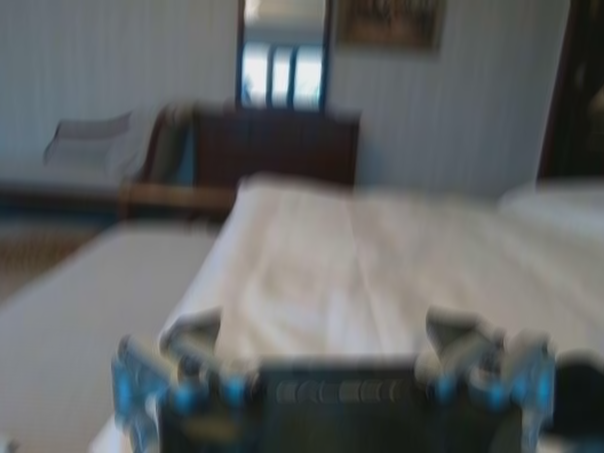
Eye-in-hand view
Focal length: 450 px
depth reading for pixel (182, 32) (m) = 3.37
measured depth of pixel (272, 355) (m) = 0.56
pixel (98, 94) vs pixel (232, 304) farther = pixel (98, 94)
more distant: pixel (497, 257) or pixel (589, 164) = pixel (589, 164)
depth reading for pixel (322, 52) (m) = 3.40
